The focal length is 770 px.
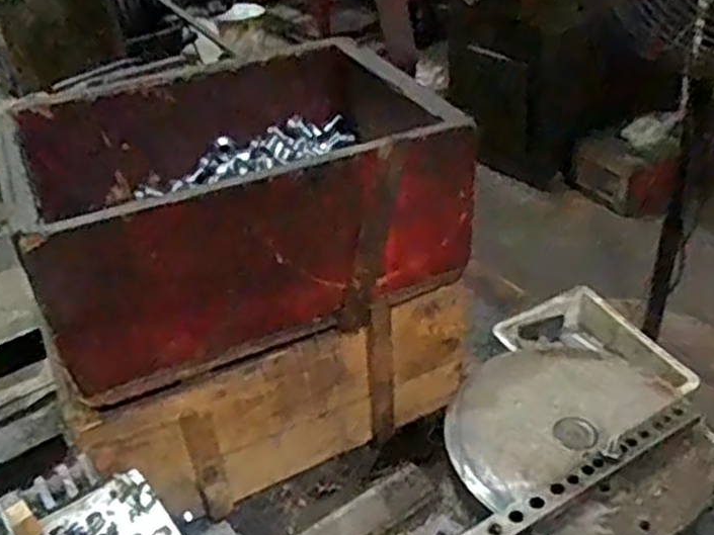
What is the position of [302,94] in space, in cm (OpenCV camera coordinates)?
(-5.6, -17.6, 78.4)

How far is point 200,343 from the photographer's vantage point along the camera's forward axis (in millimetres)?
597

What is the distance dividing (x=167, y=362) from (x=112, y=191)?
234mm

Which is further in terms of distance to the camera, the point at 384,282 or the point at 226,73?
the point at 226,73

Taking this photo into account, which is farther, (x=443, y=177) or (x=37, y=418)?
(x=37, y=418)

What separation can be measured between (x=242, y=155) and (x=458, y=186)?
221 mm

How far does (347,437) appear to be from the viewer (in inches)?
28.78

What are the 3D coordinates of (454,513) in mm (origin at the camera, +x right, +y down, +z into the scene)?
(71, 181, 567)

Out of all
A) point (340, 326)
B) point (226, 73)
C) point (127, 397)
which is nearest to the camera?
point (127, 397)

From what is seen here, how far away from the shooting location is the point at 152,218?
0.521m

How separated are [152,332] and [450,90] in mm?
2150

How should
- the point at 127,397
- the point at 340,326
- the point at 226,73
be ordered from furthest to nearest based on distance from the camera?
the point at 226,73
the point at 340,326
the point at 127,397

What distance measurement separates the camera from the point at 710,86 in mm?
2282

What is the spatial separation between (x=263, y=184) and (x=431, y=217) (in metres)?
0.163

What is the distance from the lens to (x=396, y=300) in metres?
0.672

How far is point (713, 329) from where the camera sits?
6.218 feet

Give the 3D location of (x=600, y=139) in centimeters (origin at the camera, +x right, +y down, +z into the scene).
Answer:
(78.4, -41.5, 249.5)

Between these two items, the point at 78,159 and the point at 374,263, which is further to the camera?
the point at 78,159

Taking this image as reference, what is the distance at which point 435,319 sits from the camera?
0.707 metres

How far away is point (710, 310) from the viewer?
1.929m

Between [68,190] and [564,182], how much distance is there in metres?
2.120

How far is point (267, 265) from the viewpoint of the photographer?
0.589 meters

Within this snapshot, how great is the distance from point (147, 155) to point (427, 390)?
35.6 cm
